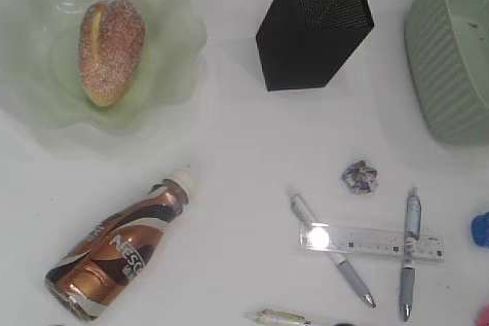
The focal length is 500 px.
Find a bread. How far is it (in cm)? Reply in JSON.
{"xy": [111, 43], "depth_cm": 47.6}
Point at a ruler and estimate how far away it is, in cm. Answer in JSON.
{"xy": [382, 244], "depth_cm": 53.5}
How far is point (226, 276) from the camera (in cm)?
50.0
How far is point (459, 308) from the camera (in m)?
0.538
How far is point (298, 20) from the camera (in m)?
0.477
